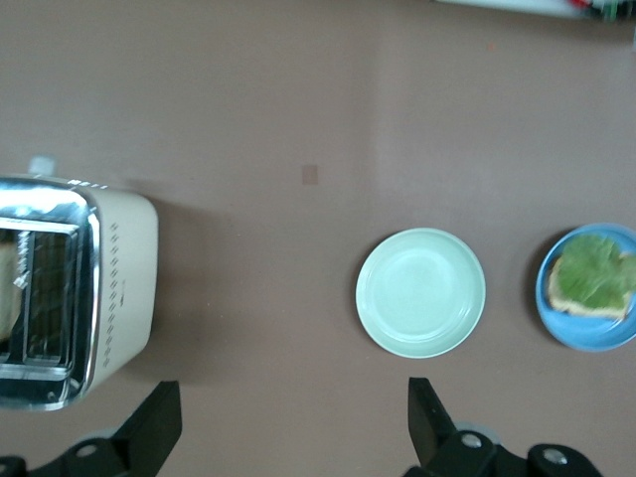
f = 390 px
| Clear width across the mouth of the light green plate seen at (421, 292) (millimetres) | 184 |
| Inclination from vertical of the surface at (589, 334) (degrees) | 73 |
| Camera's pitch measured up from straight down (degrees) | 3 |
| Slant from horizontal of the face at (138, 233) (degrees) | 89 |
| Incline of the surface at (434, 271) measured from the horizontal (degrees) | 2 |
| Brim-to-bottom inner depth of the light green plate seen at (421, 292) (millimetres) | 13 |
